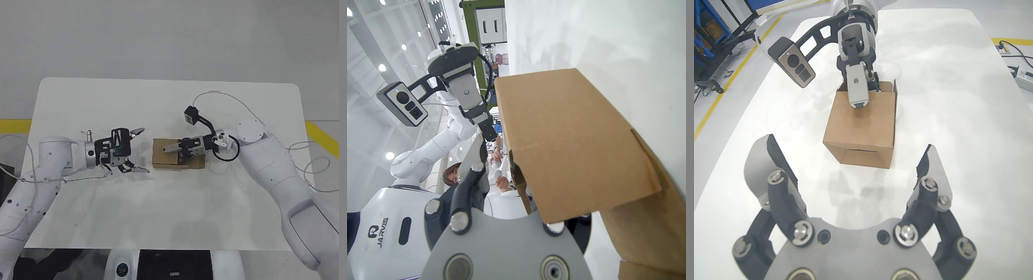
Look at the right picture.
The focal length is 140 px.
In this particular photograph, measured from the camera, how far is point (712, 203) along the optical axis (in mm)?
215

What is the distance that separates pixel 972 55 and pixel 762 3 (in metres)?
3.768

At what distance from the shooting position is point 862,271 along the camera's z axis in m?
0.049

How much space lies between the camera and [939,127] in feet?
0.794

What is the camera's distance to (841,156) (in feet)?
0.668

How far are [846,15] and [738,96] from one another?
1.789m

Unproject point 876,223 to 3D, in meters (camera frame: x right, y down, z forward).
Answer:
(0.017, 0.112, 0.186)

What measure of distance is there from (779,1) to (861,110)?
11.802 feet

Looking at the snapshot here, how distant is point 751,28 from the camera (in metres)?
2.223

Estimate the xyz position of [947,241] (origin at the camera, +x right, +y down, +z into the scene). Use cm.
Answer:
(4.3, 5.2, 7.1)

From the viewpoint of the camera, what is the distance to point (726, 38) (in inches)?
67.31

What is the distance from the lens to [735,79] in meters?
1.525

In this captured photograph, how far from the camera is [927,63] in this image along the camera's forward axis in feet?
1.038

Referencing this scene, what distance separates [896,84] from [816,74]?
0.200 m

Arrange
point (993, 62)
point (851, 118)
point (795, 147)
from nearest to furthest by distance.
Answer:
point (851, 118), point (795, 147), point (993, 62)

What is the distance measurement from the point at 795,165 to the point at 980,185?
28.7 centimetres

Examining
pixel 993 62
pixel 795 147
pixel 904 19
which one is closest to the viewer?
pixel 795 147

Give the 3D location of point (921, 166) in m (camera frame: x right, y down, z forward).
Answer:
(0.044, 0.020, 0.107)

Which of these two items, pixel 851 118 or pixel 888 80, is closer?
pixel 851 118

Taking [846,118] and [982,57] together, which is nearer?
[846,118]

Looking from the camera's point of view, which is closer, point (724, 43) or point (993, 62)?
point (993, 62)

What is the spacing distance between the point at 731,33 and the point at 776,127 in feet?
10.681

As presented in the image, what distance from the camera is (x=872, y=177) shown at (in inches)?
8.46
